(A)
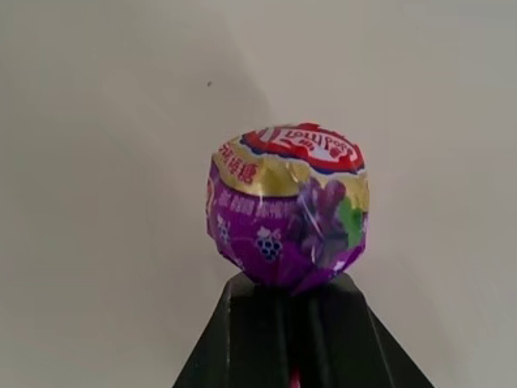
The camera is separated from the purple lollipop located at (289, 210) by 3.0in.
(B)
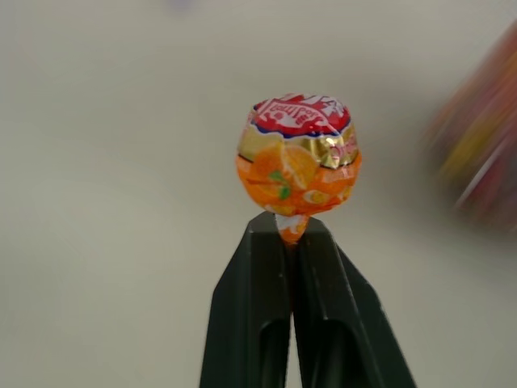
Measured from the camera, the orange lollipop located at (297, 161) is 2.7in away.
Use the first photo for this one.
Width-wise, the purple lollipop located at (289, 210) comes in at 1.0in.
